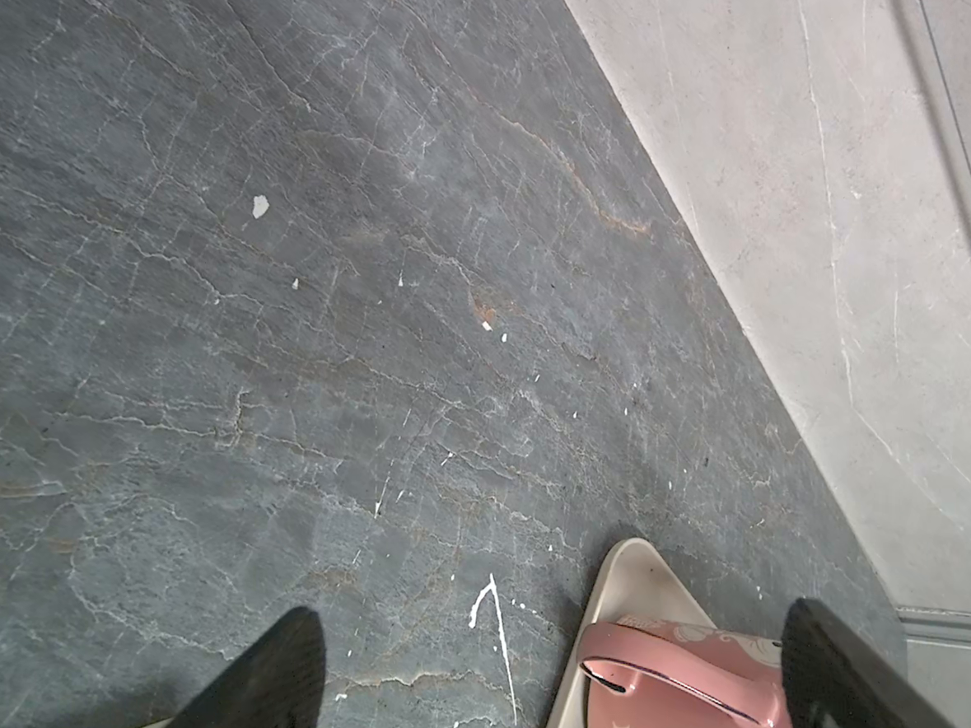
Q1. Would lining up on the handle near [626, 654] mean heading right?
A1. yes

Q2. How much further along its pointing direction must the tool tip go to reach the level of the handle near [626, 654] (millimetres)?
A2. ~113 mm

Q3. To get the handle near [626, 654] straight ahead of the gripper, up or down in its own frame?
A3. down

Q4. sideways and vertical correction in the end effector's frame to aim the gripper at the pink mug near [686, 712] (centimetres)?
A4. right 6.4 cm, then down 19.3 cm

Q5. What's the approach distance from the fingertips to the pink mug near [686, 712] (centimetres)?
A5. ~10.1 cm

